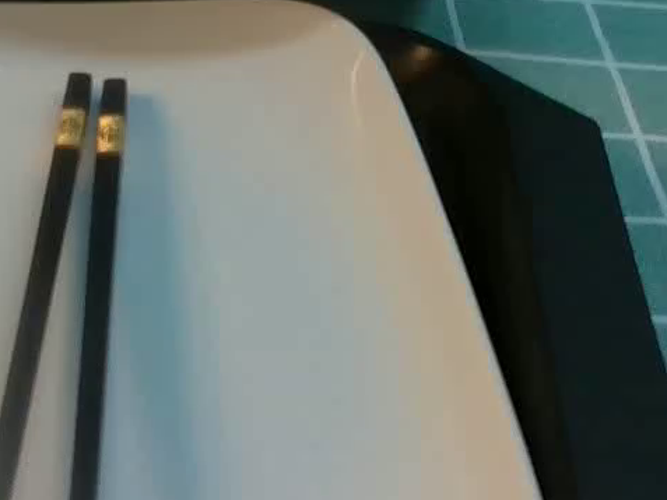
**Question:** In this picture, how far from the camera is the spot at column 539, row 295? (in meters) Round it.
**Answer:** About 0.29 m.

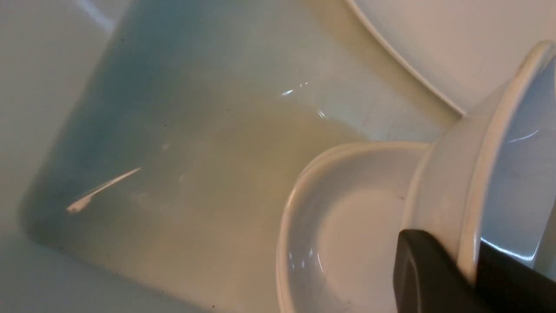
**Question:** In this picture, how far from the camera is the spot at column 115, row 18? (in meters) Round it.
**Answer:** About 0.22 m.

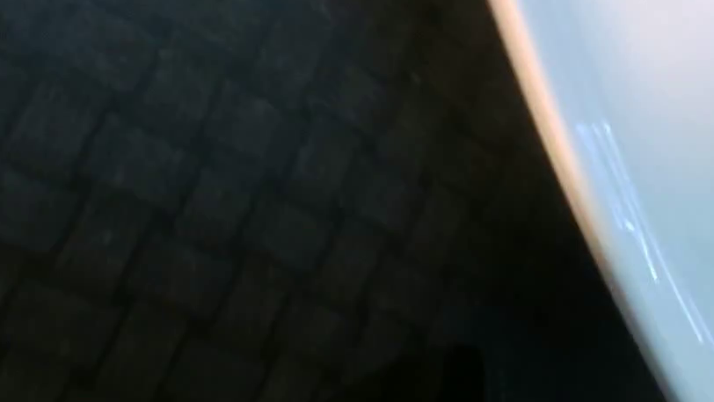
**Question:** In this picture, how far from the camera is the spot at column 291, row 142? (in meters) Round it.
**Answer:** About 0.10 m.

